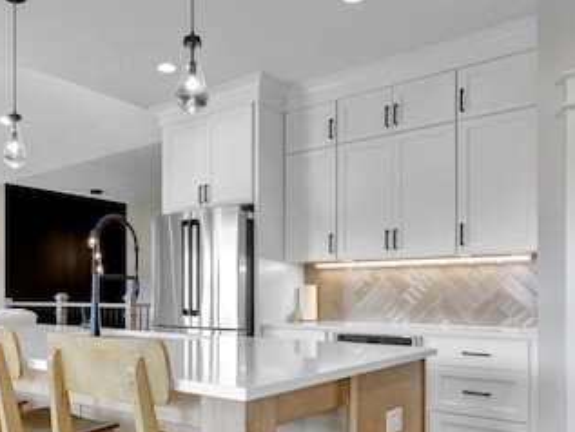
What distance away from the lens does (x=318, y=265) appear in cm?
462

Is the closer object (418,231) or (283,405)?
(283,405)

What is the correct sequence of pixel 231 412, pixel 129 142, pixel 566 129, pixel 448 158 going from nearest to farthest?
pixel 231 412 < pixel 566 129 < pixel 448 158 < pixel 129 142

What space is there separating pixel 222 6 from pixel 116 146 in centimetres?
349

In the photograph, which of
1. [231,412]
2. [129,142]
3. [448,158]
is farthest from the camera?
[129,142]

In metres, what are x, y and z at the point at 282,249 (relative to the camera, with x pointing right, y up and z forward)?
(-0.06, -0.27, 4.39)

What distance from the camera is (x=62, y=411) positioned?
1.45 metres

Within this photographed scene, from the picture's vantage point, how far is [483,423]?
3.30m

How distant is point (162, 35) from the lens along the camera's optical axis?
3.67 m

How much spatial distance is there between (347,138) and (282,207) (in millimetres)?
692

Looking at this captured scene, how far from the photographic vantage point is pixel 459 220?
3.76 m

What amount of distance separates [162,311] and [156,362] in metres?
3.35

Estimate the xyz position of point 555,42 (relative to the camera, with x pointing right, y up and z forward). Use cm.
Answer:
(135, 87, 331)

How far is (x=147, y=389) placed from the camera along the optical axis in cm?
131

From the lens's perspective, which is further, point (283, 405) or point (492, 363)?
point (492, 363)

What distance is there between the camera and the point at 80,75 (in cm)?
428

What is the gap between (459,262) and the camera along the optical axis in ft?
13.3

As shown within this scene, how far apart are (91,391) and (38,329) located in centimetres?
172

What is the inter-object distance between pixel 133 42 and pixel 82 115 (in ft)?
8.47

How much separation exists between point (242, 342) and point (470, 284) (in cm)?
211

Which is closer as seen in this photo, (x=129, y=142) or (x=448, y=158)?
(x=448, y=158)

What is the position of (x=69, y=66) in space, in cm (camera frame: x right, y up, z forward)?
(-159, 108, 411)

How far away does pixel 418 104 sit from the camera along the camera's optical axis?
13.1 feet
